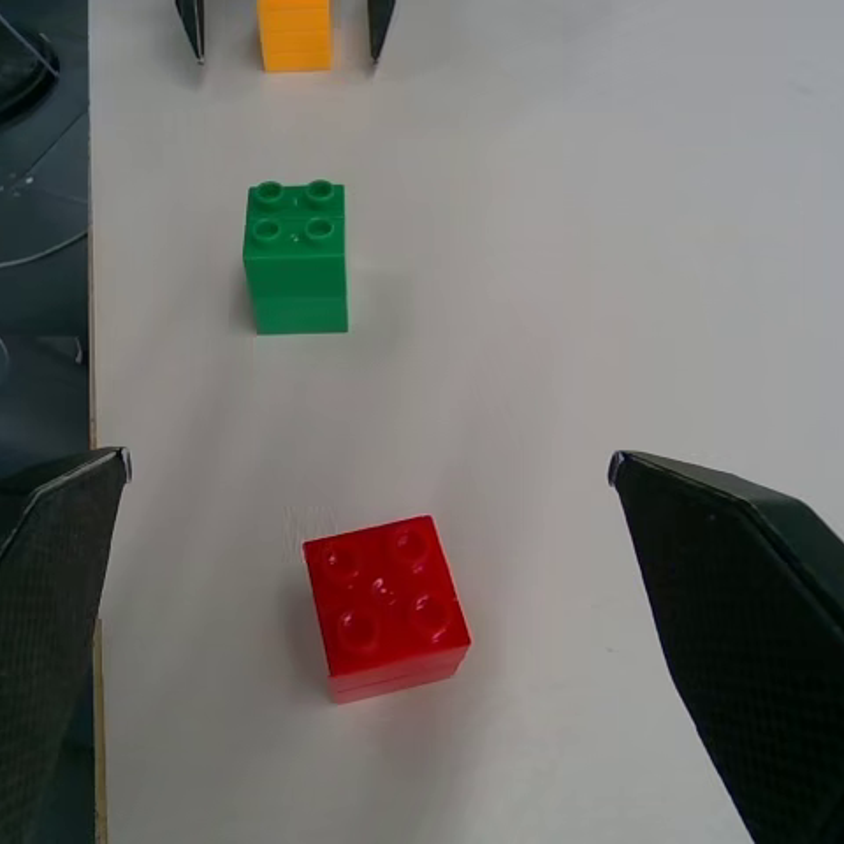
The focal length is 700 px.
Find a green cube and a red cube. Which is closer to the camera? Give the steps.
Green cube: at (296, 224), depth ≈ 20.6 cm
Red cube: at (391, 614), depth ≈ 14.9 cm
Compare the depths: 14.9 < 20.6
Closer: red cube
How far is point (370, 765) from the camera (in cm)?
16.4
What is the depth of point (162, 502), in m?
0.20
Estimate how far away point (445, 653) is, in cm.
14.7
